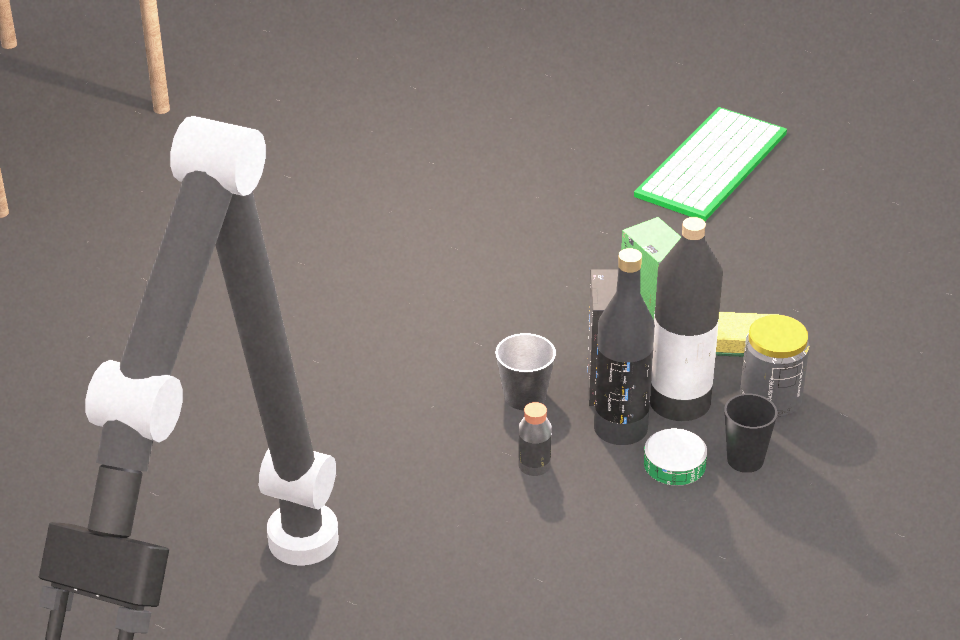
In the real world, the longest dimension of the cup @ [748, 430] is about 0.1 meters.
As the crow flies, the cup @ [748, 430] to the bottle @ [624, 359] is 0.2 meters.
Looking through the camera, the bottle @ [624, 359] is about 2.6 meters away.
